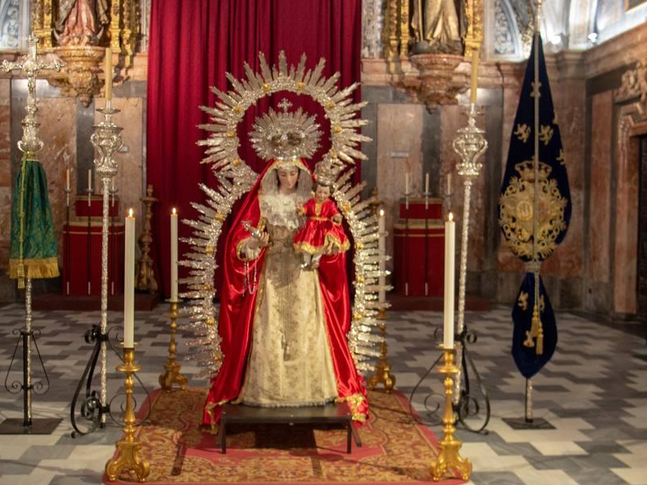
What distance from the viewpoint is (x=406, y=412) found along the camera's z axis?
5810 millimetres

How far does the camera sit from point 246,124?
1156 centimetres

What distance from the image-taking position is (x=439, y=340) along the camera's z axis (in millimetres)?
8836

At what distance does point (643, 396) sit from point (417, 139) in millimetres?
6426

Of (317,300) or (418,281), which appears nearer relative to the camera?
(317,300)

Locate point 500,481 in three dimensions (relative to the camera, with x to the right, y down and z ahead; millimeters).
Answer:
(1040, 1410, 4463)

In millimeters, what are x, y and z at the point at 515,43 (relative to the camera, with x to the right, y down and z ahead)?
(3141, -3269, 12323)

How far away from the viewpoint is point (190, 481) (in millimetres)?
4315

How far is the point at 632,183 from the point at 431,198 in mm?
2954

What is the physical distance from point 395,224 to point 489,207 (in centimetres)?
163

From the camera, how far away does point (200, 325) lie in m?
5.47

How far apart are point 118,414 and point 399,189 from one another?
288 inches

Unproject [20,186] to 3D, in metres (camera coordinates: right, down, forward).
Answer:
(-2.21, -0.41, 5.35)

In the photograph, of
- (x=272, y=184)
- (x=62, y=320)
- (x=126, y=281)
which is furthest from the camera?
(x=62, y=320)

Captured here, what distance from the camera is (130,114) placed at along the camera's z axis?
11710 mm

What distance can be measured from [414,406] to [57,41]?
8529mm

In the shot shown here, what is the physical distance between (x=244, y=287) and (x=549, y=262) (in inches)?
296

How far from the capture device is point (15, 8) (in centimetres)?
1175

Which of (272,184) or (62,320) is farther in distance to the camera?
(62,320)

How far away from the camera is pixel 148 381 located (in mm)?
6689

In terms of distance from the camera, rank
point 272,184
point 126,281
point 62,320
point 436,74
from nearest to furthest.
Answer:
point 126,281
point 272,184
point 62,320
point 436,74

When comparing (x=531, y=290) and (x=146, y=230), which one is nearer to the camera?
(x=531, y=290)

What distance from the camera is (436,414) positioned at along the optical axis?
19.1ft
